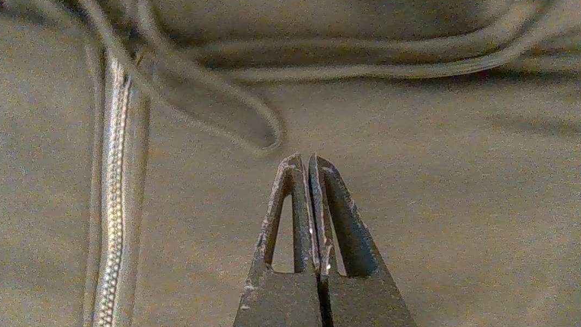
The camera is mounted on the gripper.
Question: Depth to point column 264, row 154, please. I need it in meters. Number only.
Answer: 0.179

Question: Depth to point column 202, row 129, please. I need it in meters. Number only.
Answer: 0.177

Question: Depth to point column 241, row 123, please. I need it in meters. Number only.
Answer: 0.179

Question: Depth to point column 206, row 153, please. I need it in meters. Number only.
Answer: 0.178

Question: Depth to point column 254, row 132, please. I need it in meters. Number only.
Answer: 0.179

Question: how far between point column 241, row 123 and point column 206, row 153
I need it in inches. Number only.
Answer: 0.9

